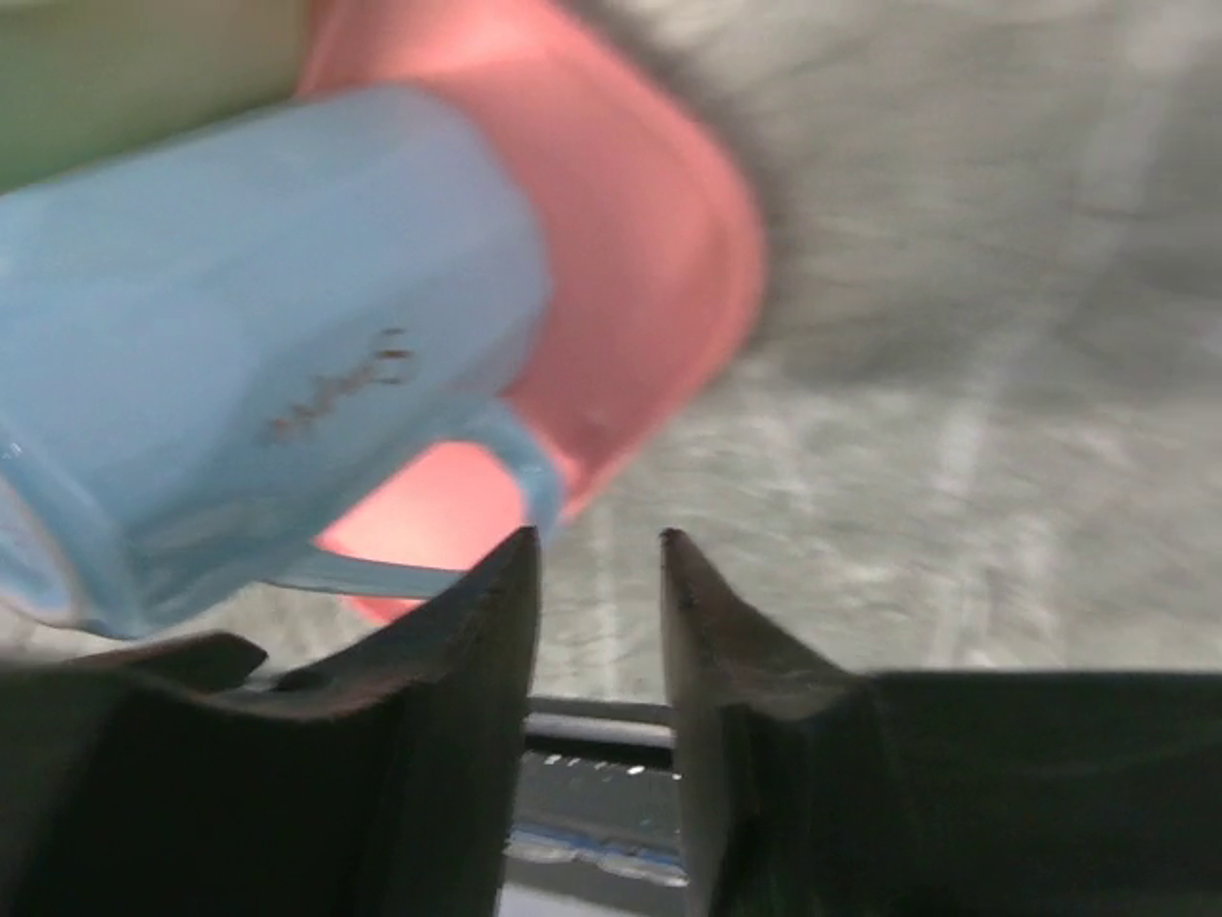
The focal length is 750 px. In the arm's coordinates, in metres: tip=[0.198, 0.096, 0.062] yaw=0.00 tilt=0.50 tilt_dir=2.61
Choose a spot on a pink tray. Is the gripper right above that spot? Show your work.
Pink tray: pixel (655, 239)
Spot straight below the gripper: (698, 411)
Error right in the image ≈ -0.011 m
Error up in the image ≈ 0.043 m
Image right, in the arm's axes = (cos(yaw), sin(yaw)) = (cos(0.00), sin(0.00)) = (1.000, 0.000)
Image up, in the arm's axes = (-sin(yaw), cos(yaw)) = (0.000, 1.000)
Move = error right · image right + error up · image up = -0.011 · (1.000, 0.000) + 0.043 · (0.000, 1.000) = (-0.011, 0.043) m
Target = tip + move = (0.198, 0.096) + (-0.011, 0.043) = (0.187, 0.139) m
Distance to move = √((-0.011)² + 0.043²) = 0.044 m
Lined up (within 0.02 m)? 0.044 ≥ 0.02, so no
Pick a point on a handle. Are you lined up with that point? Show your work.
Handle: pixel (319, 572)
Spot straight below the gripper: (698, 411)
Error right in the image ≈ -0.047 m
Error up in the image ≈ -0.002 m
Image right, in the arm's axes = (cos(yaw), sin(yaw)) = (cos(0.00), sin(0.00)) = (1.000, 0.000)
Image up, in the arm's axes = (-sin(yaw), cos(yaw)) = (0.000, 1.000)
Move = error right · image right + error up · image up = -0.047 · (1.000, 0.000) + (-0.002) · (0.000, 1.000) = (-0.047, -0.002) m
Target = tip + move = (0.198, 0.096) + (-0.047, -0.002) = (0.151, 0.094) m
Distance to move = √((-0.047)² + (-0.002)²) = 0.047 m
Lined up (within 0.02 m)? 0.047 ≥ 0.02, so no
